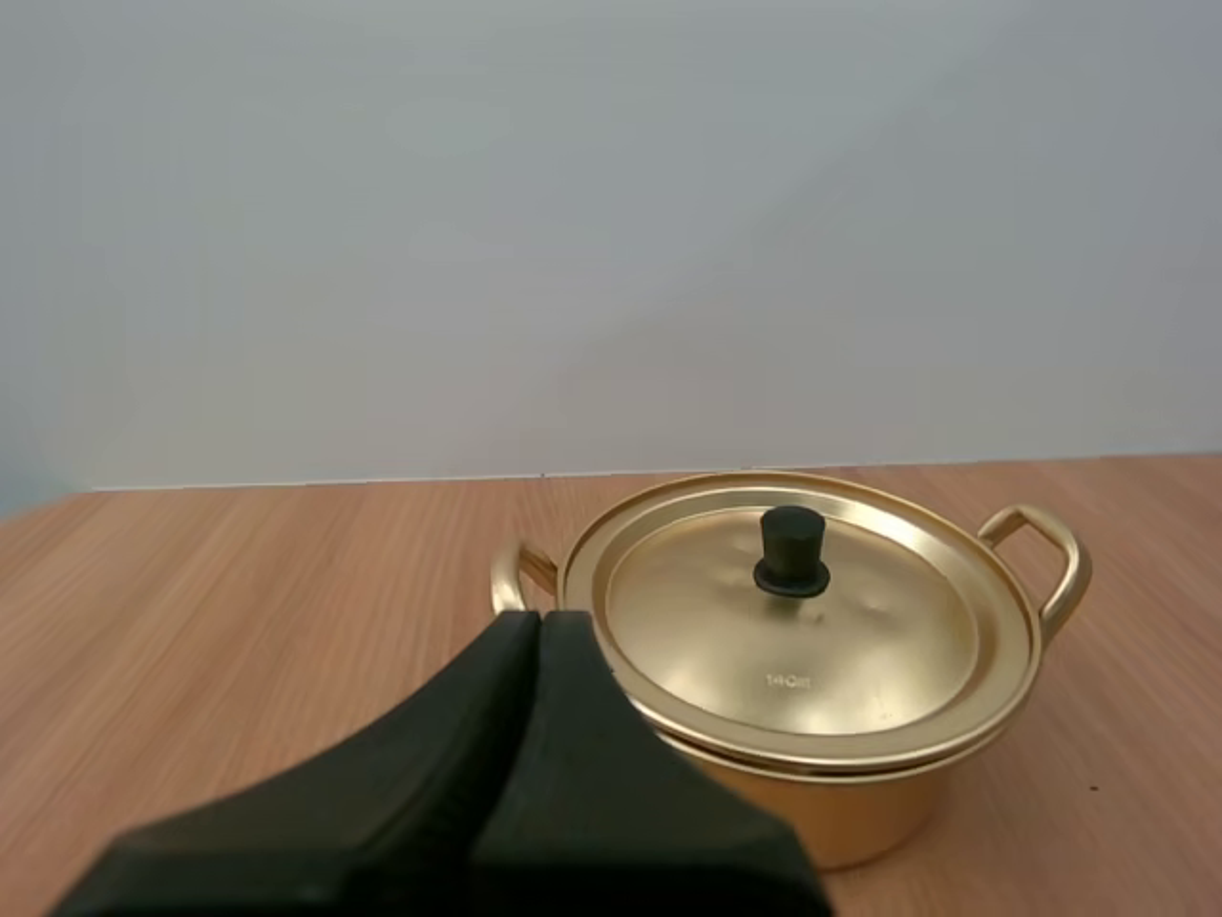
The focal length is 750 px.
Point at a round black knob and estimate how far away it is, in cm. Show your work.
Position in the image: (791, 572)
Edge pixels: (792, 507), (792, 597)
Span in the image = 597 - 507 = 90 px
Real span ≈ 3.2 cm
Depth = focal length · real span / span in the image = 750 · 3.2 / 90 = 26.7 cm
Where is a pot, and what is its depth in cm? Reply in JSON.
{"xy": [804, 629], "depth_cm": 24.9}
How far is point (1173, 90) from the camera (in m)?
0.420
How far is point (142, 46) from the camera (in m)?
0.376
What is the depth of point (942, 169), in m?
0.432
